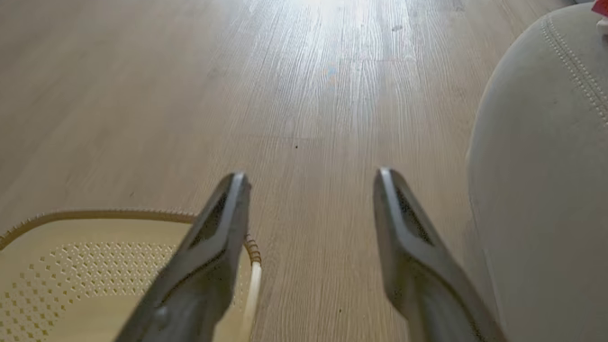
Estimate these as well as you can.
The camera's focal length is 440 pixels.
measured depth of pixel x=527, y=303 - 395 mm
pixel x=290, y=138 camera depth - 838 mm
pixel x=84, y=20 vs pixel x=53, y=207 closest - pixel x=53, y=207
camera-to-pixel x=333, y=306 distance - 601 mm
estimated 3D distance, pixel x=53, y=207 to pixel x=467, y=145 - 715 mm
real distance pixel x=359, y=43 to pixel x=84, y=20 - 804 mm
deeper of pixel x=467, y=145 and pixel x=359, y=43 - pixel x=359, y=43
est. distance pixel x=527, y=303 to pixel x=333, y=306 - 263 mm
